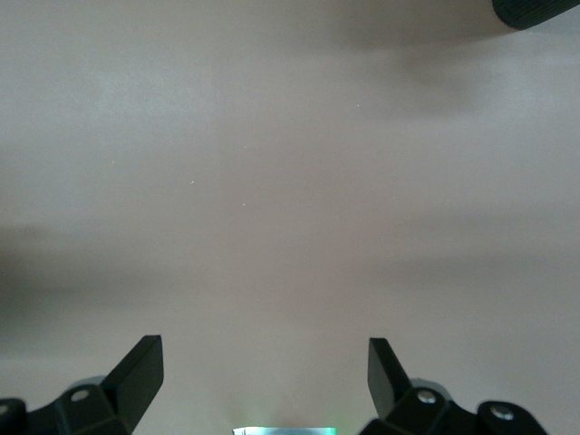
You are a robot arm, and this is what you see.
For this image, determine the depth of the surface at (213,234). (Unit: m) Around 0.578 m.
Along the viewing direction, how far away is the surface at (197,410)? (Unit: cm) Around 66.0 cm.
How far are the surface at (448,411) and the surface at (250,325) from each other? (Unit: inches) Around 21.4 in.
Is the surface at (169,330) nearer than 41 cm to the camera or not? No.
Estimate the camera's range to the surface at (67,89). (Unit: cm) Around 53.4 cm.
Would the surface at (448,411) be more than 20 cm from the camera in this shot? No.
